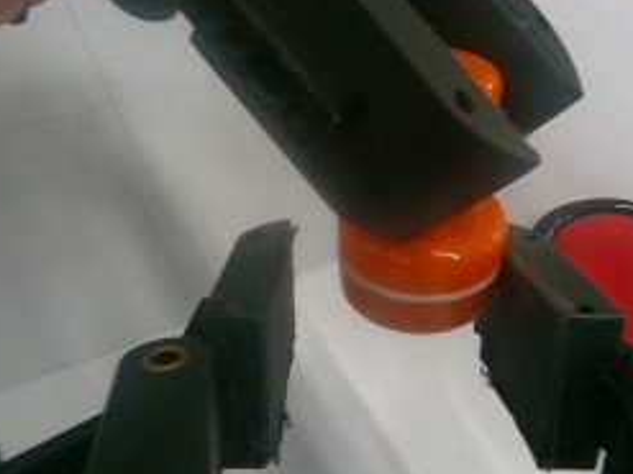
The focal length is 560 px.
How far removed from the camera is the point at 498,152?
0.081m

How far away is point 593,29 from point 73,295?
27.4 centimetres

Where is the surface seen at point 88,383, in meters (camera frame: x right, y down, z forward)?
(-0.060, 0.039, 0.149)

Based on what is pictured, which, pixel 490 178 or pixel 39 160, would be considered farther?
pixel 39 160

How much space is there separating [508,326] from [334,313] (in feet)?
0.280

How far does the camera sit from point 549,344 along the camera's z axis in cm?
7.1

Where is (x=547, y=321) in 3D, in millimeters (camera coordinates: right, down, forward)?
(30, 11, 72)

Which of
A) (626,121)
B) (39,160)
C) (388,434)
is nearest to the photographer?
(388,434)

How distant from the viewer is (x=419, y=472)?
0.449 feet

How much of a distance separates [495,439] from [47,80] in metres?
0.212

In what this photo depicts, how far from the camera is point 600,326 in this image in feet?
0.222

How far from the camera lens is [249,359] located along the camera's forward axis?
0.235 ft

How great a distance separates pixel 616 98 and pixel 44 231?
0.237m

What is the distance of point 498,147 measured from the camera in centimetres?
8.1

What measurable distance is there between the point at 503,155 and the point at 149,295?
11.9 centimetres

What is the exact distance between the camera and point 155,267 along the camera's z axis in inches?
6.83

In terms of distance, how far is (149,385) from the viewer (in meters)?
0.064

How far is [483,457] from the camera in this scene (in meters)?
0.140

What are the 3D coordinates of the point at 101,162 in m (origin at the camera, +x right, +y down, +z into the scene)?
(-0.077, -0.027, 0.201)

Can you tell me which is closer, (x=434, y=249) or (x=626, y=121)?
(x=434, y=249)

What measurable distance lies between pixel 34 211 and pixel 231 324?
143 mm

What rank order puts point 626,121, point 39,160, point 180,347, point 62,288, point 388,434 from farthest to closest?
point 626,121
point 39,160
point 62,288
point 388,434
point 180,347

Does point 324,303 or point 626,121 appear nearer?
point 324,303
